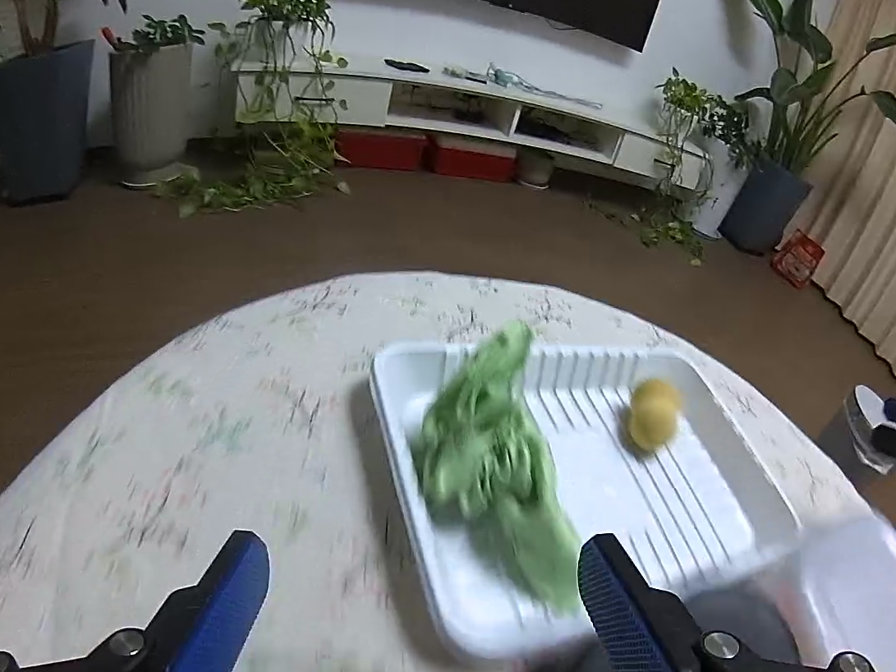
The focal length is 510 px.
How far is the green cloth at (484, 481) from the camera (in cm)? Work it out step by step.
True span ≈ 6.8 cm
Endpoints: (420, 496), (555, 466)
Span in the image = sqrt((555 - 420)^2 + (496 - 466)^2) = 138 px
Depth = focal length * true span / span in the image = 510 * 6.8 / 138 = 25.1 cm
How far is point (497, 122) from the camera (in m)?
1.718
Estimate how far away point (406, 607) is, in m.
0.231
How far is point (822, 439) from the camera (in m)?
0.963
